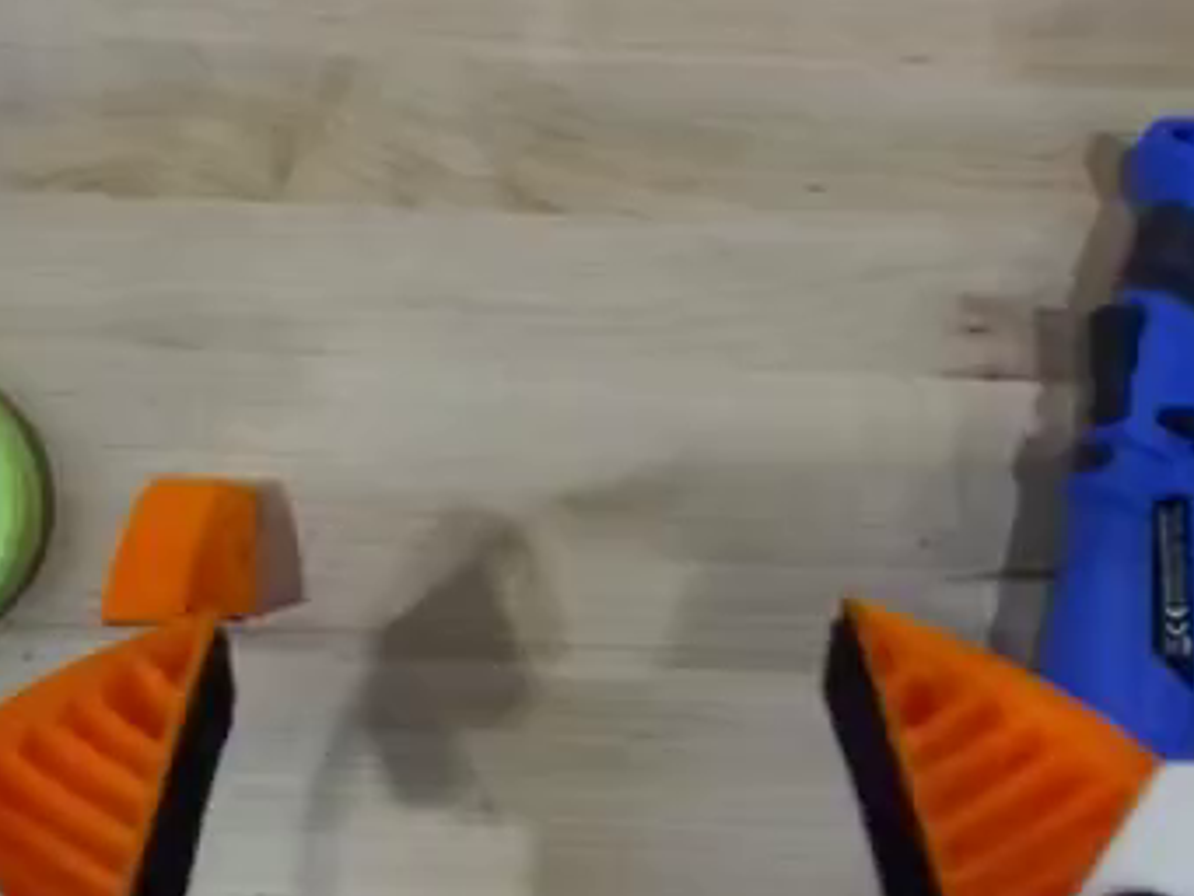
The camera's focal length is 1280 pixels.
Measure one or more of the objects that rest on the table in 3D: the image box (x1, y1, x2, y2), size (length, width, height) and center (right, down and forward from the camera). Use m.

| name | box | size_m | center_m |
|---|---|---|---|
| small orange block | [102, 476, 263, 626] | [0.037, 0.027, 0.091] | [-0.107, 0.027, 0.339] |

